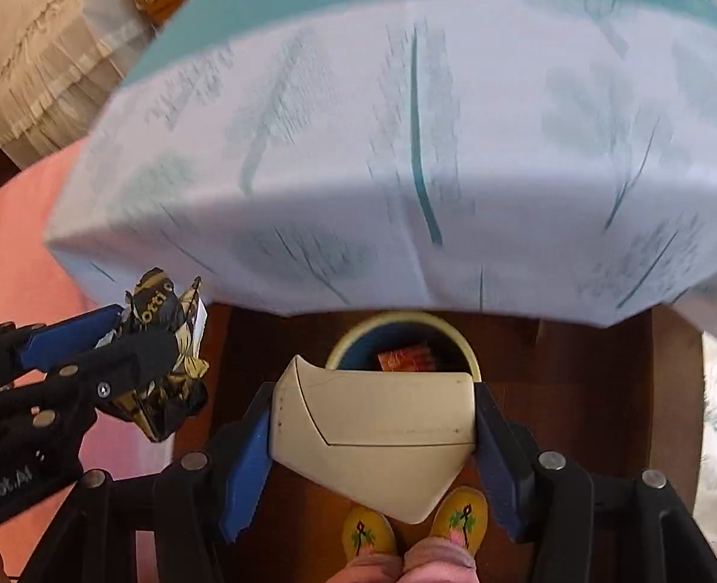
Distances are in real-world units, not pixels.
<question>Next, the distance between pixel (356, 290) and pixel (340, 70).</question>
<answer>0.145 m</answer>
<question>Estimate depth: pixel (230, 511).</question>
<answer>0.066 m</answer>
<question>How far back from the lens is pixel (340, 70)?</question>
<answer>0.200 m</answer>
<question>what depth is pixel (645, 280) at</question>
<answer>0.167 m</answer>
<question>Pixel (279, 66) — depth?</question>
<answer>0.223 m</answer>
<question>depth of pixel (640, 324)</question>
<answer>0.637 m</answer>
